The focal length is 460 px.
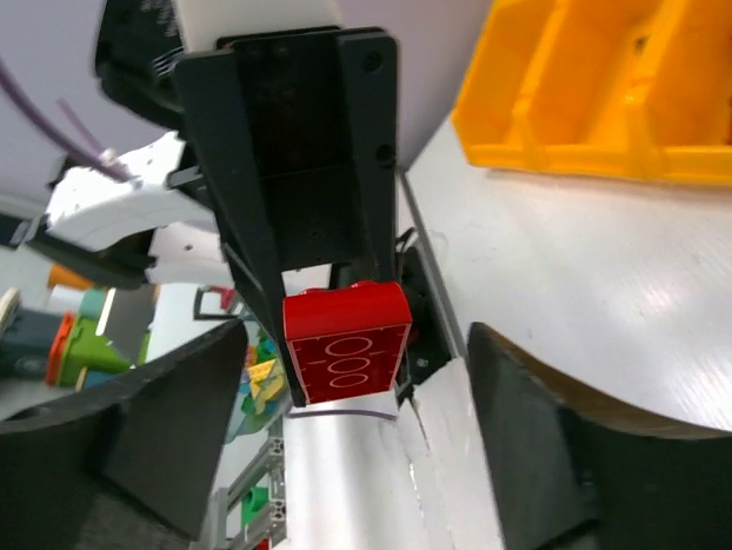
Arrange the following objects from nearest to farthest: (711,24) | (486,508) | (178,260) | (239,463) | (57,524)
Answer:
(57,524), (711,24), (486,508), (178,260), (239,463)

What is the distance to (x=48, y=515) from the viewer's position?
6.3 centimetres

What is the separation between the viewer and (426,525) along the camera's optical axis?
1.709 ft

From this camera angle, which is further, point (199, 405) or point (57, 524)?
point (199, 405)

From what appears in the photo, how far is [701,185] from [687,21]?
11.7 centimetres

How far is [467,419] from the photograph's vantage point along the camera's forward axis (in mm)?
497

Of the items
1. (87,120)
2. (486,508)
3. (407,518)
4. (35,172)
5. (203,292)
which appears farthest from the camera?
(203,292)

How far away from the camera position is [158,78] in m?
0.221

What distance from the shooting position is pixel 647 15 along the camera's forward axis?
419 mm

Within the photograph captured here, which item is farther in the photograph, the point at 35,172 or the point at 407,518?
the point at 35,172

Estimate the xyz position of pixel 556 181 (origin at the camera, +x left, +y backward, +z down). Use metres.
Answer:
(-0.198, -0.477, -0.097)

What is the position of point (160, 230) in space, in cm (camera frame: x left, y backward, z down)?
(22.0, -49.6, -4.8)

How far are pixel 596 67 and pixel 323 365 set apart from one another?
0.446m

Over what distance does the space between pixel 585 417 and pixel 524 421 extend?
0.020 metres

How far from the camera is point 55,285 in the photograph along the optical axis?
2.529 metres

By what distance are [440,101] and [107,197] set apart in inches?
20.84

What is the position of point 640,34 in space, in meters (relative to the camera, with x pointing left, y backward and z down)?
(-0.259, -0.426, -0.226)

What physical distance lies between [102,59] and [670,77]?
35.8 centimetres

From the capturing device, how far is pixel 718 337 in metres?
0.312

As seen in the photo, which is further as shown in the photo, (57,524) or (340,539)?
(340,539)

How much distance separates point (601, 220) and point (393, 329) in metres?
0.357

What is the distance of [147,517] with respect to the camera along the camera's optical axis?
3.41 inches

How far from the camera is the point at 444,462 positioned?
512 mm
